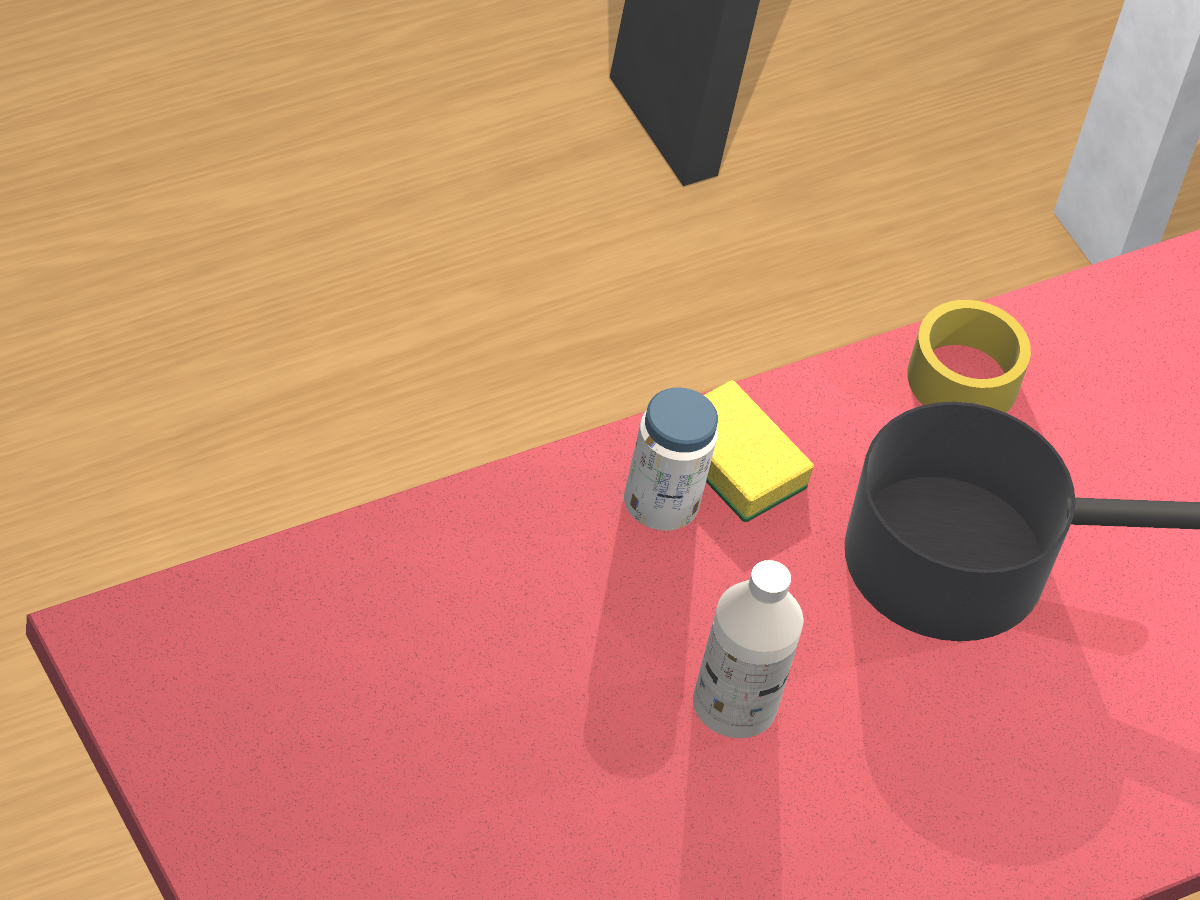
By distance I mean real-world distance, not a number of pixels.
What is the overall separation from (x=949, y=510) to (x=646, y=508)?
25.7cm

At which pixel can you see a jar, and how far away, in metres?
(671, 459), 3.250 metres

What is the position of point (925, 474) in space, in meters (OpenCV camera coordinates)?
(0.265, 0.020, 3.391)

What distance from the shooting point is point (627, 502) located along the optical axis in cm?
332.4

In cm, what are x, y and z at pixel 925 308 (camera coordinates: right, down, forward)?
(37.3, -16.2, 477.6)

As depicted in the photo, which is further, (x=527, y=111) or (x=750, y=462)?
(x=527, y=111)

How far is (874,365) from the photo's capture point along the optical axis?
3466 millimetres

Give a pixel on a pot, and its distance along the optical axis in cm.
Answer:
(971, 520), 337.3 cm

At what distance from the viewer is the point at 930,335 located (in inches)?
136.00

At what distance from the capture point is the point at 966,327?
11.402 feet

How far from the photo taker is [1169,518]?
3.27m

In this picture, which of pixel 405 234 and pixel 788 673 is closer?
pixel 788 673

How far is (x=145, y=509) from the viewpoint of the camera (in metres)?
4.44

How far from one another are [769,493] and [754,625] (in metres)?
0.24

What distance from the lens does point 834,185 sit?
4876 mm

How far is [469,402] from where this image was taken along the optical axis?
15.081ft

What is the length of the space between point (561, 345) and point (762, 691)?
1540 millimetres

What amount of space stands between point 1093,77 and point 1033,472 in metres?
1.78

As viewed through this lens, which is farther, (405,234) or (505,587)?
(405,234)
